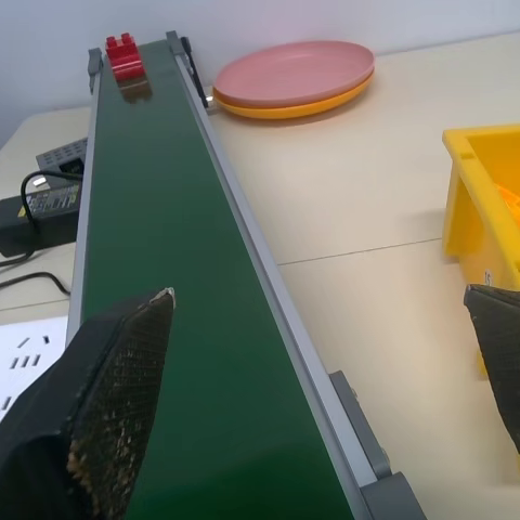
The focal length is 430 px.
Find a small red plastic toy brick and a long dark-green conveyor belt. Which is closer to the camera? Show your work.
Small red plastic toy brick: at (124, 53), depth ≈ 48.0 cm
Long dark-green conveyor belt: at (260, 436), depth ≈ 14.7 cm
Compare the depths: 14.7 < 48.0
Closer to the camera: long dark-green conveyor belt
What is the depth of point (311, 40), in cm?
59.4
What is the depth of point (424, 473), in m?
0.19
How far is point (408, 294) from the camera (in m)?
0.27
